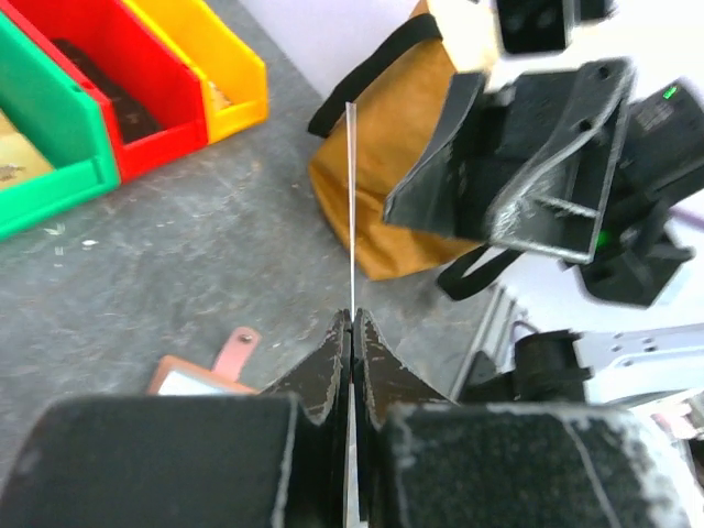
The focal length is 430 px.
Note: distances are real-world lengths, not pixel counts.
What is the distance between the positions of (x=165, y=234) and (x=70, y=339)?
126mm

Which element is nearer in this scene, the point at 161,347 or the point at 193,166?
the point at 161,347

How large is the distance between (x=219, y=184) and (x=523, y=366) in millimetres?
391

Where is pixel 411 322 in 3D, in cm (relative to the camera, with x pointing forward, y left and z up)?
(56.3, -7.0, -7.5)

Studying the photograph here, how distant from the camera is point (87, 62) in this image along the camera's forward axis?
16.87 inches

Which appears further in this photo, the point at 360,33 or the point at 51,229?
the point at 360,33

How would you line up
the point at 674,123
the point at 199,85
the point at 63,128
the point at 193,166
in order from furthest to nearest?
1. the point at 193,166
2. the point at 199,85
3. the point at 63,128
4. the point at 674,123

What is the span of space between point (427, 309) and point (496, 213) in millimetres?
442

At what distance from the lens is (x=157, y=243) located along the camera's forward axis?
15.11 inches

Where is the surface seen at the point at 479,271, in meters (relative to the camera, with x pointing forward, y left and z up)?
(0.542, -0.152, -0.007)

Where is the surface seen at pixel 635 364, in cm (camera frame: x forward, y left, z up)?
(41.6, -27.0, -9.7)

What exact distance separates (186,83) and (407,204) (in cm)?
31.6

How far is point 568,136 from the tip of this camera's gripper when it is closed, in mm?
136

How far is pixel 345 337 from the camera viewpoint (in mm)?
116

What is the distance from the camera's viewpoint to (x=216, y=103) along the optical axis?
518 millimetres

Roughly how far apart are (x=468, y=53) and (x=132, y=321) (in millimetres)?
404

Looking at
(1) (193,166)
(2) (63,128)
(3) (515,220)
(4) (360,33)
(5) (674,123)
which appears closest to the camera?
(3) (515,220)

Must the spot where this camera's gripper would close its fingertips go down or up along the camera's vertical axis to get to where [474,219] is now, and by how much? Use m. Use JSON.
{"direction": "up", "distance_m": 0.047}

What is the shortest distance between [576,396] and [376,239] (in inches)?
11.11

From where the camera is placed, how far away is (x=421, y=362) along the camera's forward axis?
1.745 feet

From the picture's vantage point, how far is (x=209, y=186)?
1.514 ft

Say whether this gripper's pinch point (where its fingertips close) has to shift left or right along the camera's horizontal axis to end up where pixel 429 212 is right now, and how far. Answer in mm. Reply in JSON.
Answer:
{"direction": "right", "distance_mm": 39}

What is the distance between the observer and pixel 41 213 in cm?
29.9

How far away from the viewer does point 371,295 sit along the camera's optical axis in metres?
0.538

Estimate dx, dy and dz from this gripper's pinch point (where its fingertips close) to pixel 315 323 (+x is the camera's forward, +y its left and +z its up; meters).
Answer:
(0.304, 0.044, -0.042)

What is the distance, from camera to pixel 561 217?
0.213 meters

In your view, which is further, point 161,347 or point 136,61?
point 136,61
